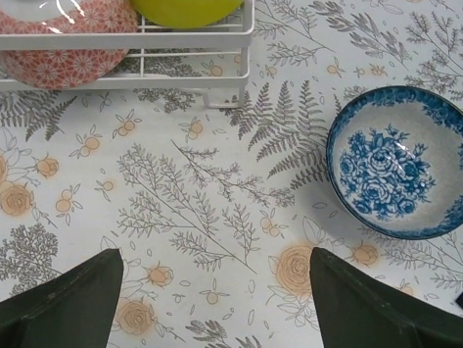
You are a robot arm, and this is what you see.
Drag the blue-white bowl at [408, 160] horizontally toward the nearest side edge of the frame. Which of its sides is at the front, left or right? right
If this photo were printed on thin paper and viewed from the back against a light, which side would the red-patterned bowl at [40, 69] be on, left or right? right
